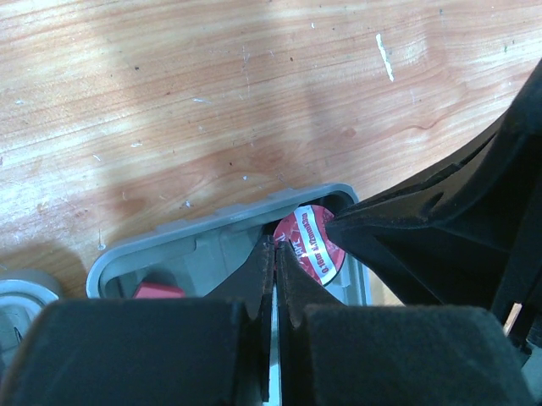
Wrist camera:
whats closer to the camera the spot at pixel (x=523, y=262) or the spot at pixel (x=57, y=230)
The spot at pixel (x=523, y=262)
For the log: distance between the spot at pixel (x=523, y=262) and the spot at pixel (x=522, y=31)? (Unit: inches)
Approx. 9.6 in
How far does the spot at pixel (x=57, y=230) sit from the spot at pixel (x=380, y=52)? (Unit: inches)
Approx. 7.1 in
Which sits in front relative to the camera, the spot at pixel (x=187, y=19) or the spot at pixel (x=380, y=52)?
The spot at pixel (x=187, y=19)
